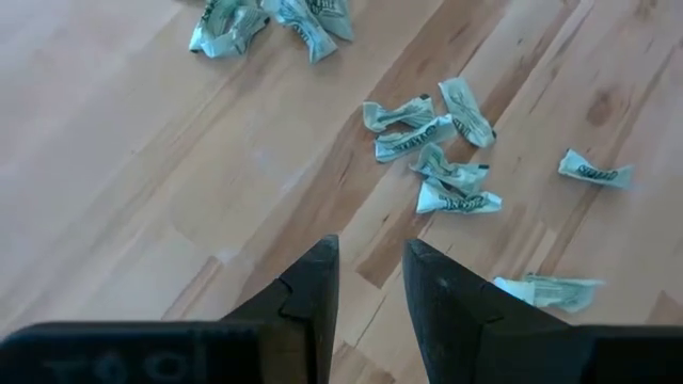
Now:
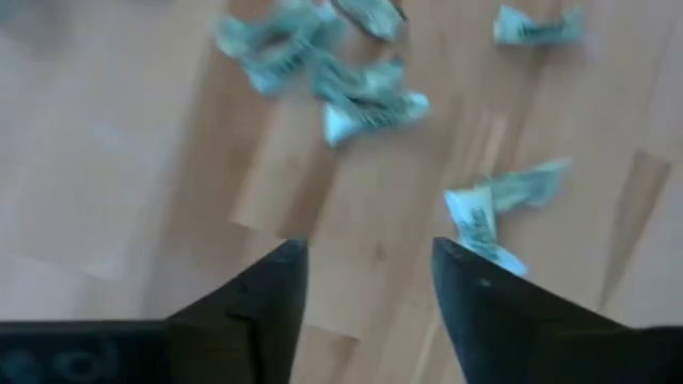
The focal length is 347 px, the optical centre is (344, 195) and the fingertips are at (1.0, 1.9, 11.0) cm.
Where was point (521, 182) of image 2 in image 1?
[559, 288]
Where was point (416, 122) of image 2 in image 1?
[486, 214]
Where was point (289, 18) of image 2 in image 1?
[415, 115]
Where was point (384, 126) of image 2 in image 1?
[462, 210]
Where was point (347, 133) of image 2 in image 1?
[431, 207]
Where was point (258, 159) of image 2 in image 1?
[362, 207]
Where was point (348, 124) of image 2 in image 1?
[434, 200]
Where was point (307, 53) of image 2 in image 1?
[421, 140]
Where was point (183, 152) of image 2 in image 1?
[309, 184]
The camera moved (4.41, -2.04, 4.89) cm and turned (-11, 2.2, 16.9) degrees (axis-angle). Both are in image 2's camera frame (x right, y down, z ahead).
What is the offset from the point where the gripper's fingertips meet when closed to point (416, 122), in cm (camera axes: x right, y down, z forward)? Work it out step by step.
Match in image 1: (486, 214)
Lens distortion: small
With the camera's turn undone = (486, 214) rotated by (11, -2.2, -16.9) degrees = (463, 108)
Disparity in x = 463 - 416 = 47 px
Pixels from centre = 463 - 344 = 119 px
Depth = (focal length * move right - pixels from centre * move ahead) / disparity = (347 * 4.41 - 119 * 4.89) / 47 = (1530.27 - 581.91) / 47 = 948.36 / 47 = 20.2 cm
Right of the camera = (x - centre x) * depth / focal length = (416 - 344) * 20.2 / 347 = 4.2 cm
Down from the camera = (y - centre y) * depth / focal length = (122 - 195) * 20.2 / 347 = -4.2 cm
From the fingertips = (right, down, depth) - fingertips = (4.2, -4.2, 20.2) - (1.0, 1.9, 11.0) = (3.2, -6.1, 9.2) cm
Would closing now pinch that exact spot? no
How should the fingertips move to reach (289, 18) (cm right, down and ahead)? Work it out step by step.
Match in image 1: (415, 115)
Lens distortion: small
With the camera's turn undone = (415, 115) rotated by (11, -2.2, -16.9) degrees = (368, 25)
Disparity in x = 368 - 289 = 79 px
Pixels from centre = 368 - 344 = 24 px
Depth = (focal length * move right - pixels from centre * move ahead) / disparity = (347 * 4.41 - 24 * 4.89) / 79 = (1530.27 - 117.36) / 79 = 1412.91 / 79 = 17.9 cm
Right of the camera = (x - centre x) * depth / focal length = (289 - 344) * 17.9 / 347 = -2.8 cm
Down from the camera = (y - centre y) * depth / focal length = (18 - 195) * 17.9 / 347 = -9.1 cm
From the fingertips = (right, down, depth) - fingertips = (-2.8, -9.1, 17.9) - (1.0, 1.9, 11.0) = (-3.8, -11.0, 6.9) cm
Would closing now pinch that exact spot? no
